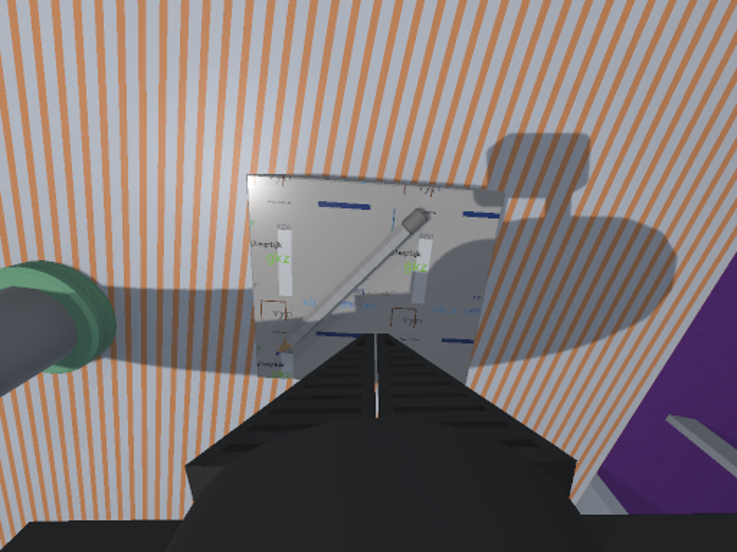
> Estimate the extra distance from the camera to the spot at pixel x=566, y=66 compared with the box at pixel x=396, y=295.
about 3 cm
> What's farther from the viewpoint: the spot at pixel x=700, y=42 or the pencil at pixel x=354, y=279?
the spot at pixel x=700, y=42
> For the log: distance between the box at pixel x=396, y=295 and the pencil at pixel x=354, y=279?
about 3 cm
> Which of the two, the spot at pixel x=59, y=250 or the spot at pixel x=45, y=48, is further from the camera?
the spot at pixel x=59, y=250
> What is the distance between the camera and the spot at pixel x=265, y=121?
about 20 cm
